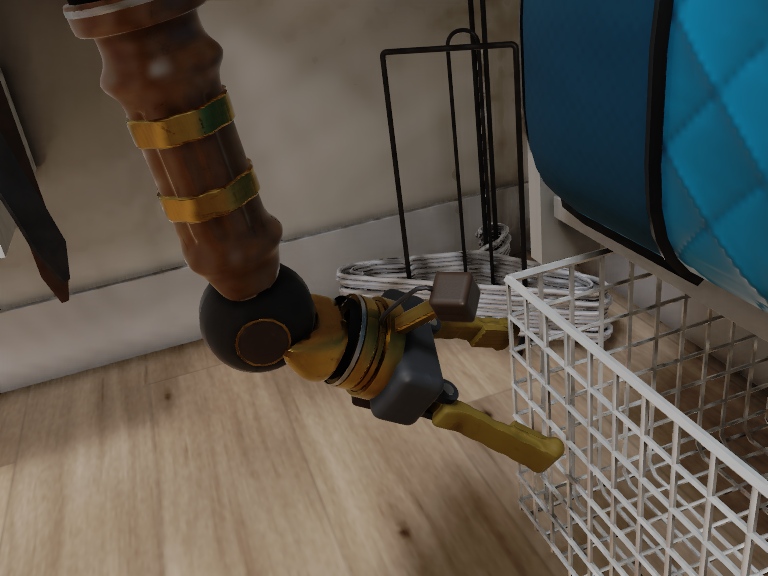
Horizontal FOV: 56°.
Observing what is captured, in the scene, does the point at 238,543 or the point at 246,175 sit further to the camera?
the point at 238,543

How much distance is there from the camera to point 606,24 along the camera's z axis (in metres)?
0.378

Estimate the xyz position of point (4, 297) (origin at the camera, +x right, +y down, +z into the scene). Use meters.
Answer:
(-0.575, 0.014, 1.088)

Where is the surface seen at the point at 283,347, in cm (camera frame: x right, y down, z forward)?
(-6.0, 3.6, 42.9)

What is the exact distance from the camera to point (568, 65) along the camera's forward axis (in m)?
0.419

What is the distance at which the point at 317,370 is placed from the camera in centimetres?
44.4

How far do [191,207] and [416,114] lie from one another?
85.4 centimetres

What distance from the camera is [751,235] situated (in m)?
0.325

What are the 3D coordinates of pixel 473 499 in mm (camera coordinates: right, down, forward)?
(100, 237, 807)

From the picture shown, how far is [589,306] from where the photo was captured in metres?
0.993

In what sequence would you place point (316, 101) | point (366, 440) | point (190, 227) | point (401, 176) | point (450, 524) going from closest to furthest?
point (190, 227)
point (450, 524)
point (366, 440)
point (316, 101)
point (401, 176)

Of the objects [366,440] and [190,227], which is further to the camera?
[366,440]

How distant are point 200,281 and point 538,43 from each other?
834 millimetres

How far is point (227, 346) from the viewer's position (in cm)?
42.6

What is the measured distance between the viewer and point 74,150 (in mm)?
1038

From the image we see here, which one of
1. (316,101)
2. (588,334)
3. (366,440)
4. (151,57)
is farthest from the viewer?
(316,101)

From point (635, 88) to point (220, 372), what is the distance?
865 millimetres

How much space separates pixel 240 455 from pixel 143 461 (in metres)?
0.131

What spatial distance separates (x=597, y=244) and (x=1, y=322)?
89.6cm

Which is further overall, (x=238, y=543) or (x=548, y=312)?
(x=238, y=543)

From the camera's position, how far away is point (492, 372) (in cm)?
102.0

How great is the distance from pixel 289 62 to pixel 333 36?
0.257 feet

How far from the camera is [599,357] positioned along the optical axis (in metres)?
0.439
